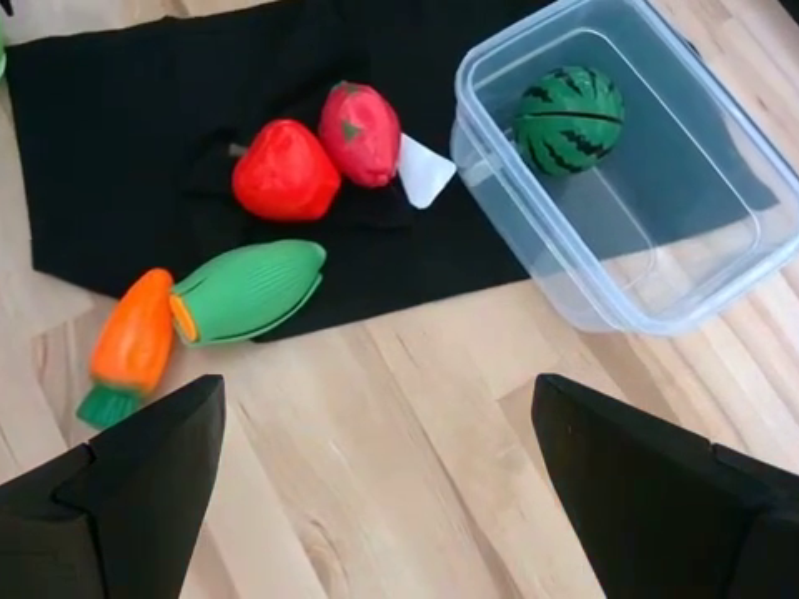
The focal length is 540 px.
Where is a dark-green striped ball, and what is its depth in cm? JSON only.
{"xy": [566, 115], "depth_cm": 29.5}
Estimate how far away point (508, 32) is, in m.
0.279
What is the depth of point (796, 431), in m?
0.332
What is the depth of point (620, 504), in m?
0.080
